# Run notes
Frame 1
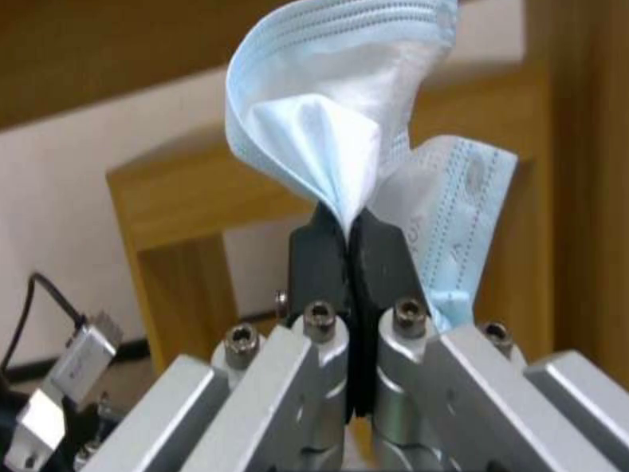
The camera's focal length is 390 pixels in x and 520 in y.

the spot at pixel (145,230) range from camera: 19 inches
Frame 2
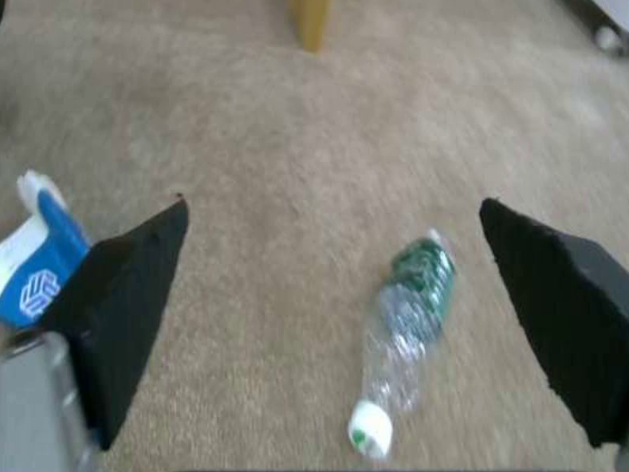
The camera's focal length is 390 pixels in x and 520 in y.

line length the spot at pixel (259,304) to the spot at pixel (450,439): 7 inches
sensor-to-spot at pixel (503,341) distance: 16 inches
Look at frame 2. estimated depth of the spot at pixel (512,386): 15 inches
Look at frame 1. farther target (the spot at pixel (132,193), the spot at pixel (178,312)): the spot at pixel (178,312)
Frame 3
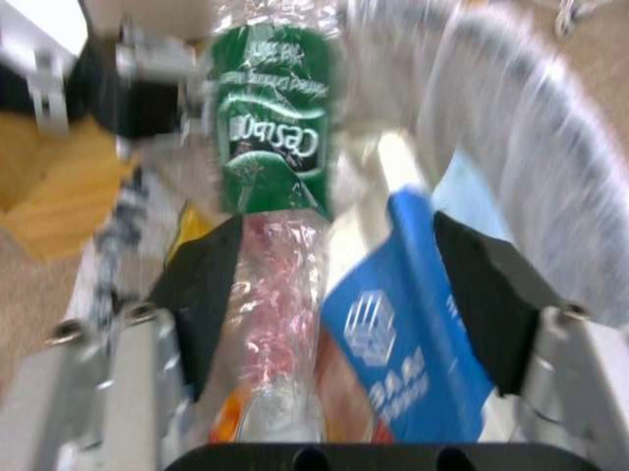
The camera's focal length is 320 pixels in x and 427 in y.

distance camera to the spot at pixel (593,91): 29 inches
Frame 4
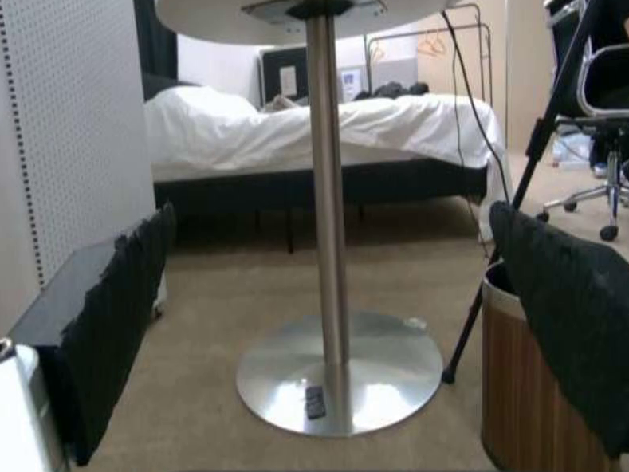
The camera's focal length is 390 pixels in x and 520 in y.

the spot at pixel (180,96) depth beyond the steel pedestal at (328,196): 41 inches
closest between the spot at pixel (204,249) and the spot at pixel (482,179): the spot at pixel (482,179)
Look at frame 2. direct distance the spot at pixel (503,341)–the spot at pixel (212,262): 12 inches
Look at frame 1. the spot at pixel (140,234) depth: 19 inches
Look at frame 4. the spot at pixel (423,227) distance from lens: 86 inches
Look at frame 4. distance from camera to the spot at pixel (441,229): 84 inches
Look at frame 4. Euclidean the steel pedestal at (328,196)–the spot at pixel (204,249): 55 inches
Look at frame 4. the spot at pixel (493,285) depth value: 30 inches
